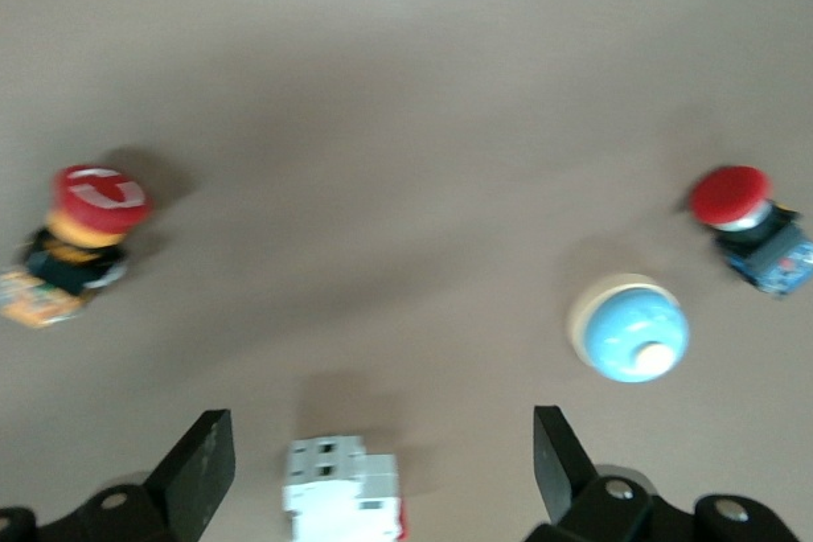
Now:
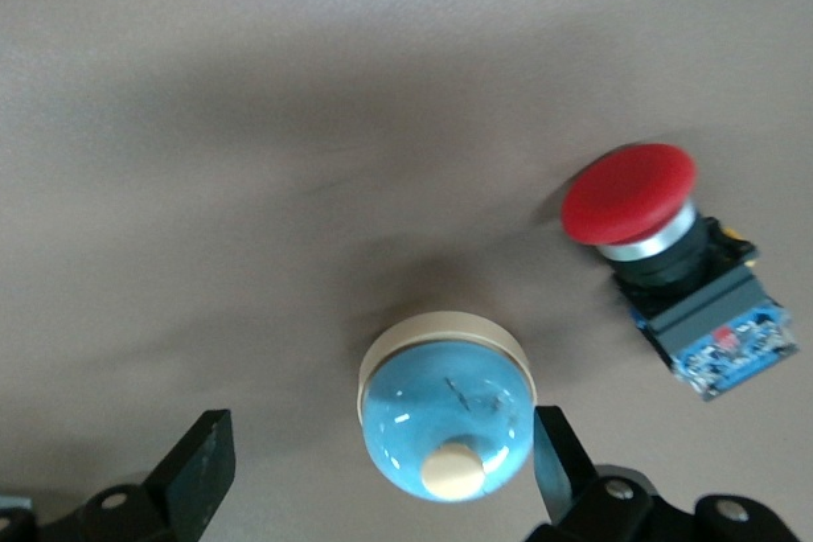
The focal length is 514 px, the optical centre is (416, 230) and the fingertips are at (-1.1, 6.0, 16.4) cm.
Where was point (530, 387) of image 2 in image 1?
[677, 310]
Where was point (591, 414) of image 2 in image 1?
[706, 321]
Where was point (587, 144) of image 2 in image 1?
[698, 167]
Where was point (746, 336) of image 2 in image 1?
[798, 261]
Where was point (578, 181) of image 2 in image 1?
[695, 187]
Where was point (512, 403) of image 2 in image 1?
[676, 318]
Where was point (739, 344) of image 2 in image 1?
[795, 266]
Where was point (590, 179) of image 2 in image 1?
[704, 187]
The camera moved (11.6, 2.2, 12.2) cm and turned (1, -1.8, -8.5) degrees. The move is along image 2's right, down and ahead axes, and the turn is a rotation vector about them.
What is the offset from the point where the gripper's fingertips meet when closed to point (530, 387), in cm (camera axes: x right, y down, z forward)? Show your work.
In image 1: (677, 310)
Lens distortion: small
Corrected for the turn = (677, 310) rotated by (-1, 1.8, 8.5) degrees = (683, 360)
Shift in x = 683 − 530 = 153 px
Pixels from centre = 683 − 416 = 267 px
Depth = (focal length × move right − pixels from centre × move ahead) / shift = (514 × 11.6 − 267 × 12.2) / 153 = (5962.4 − 3257.4) / 153 = 2705 / 153 = 17.7 cm
Right of the camera = (x − centre x) × depth / focal length = (530 − 416) × 17.7 / 514 = 3.9 cm
Down from the camera = (y − centre y) × depth / focal length = (387 − 230) × 17.7 / 514 = 5.4 cm
From the fingertips = (right, down, depth) − fingertips = (3.9, 5.4, 17.7) − (-1.1, 6.0, 16.4) = (5.0, -0.6, 1.3) cm
Would the fingertips close on that exact spot? no
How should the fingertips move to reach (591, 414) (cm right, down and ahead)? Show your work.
In image 1: (706, 321)
Lens distortion: small
Corrected for the turn = (706, 321) rotated by (-1, 1.8, 8.5) degrees = (711, 376)
Shift in x = 711 − 591 = 120 px
Pixels from centre = 711 − 416 = 295 px
Depth = (focal length × move right − pixels from centre × move ahead) / shift = (514 × 11.6 − 295 × 12.2) / 120 = (5962.4 − 3599) / 120 = 2363.4 / 120 = 19.7 cm
Right of the camera = (x − centre x) × depth / focal length = (591 − 416) × 19.7 / 514 = 6.7 cm
Down from the camera = (y − centre y) × depth / focal length = (414 − 230) × 19.7 / 514 = 7.1 cm
From the fingertips = (right, down, depth) − fingertips = (6.7, 7.1, 19.7) − (-1.1, 6.0, 16.4) = (7.8, 1.1, 3.3) cm
Would the fingertips close on that exact spot? no
